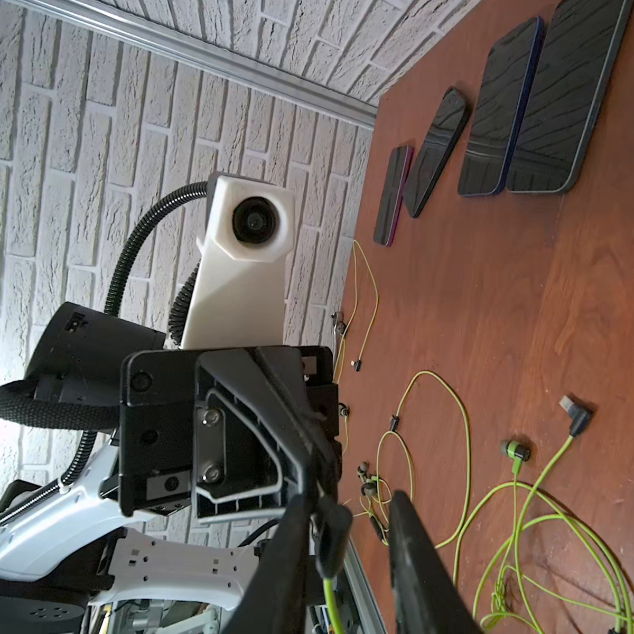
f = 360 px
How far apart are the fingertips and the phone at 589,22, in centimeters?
Around 34.6 cm
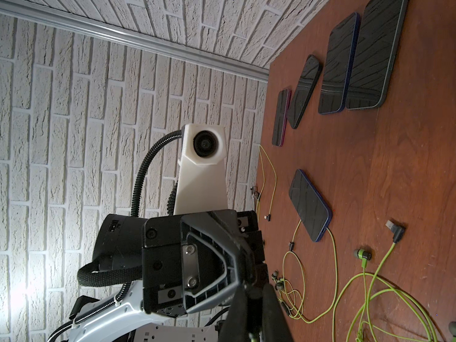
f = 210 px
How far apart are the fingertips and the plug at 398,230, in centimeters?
Around 21.0 cm
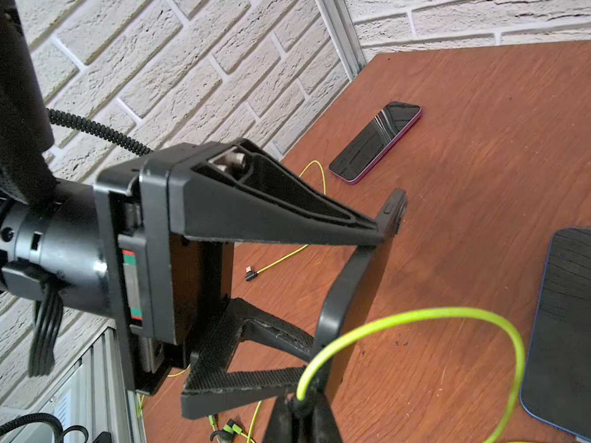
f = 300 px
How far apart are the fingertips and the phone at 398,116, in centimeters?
Around 43.1 cm
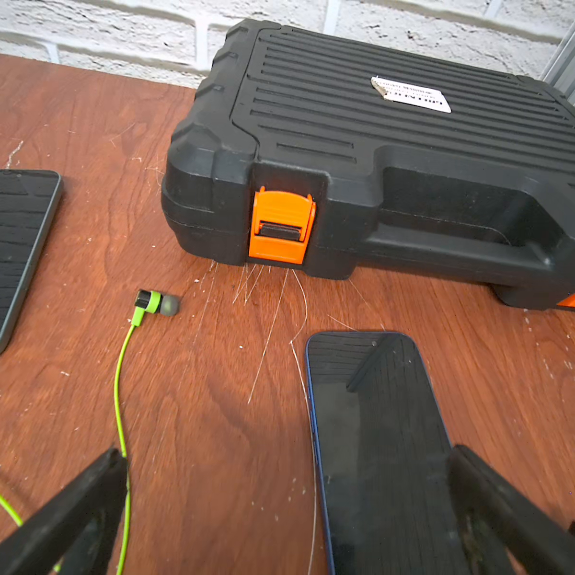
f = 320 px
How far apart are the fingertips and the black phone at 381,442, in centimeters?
Around 8.5 cm
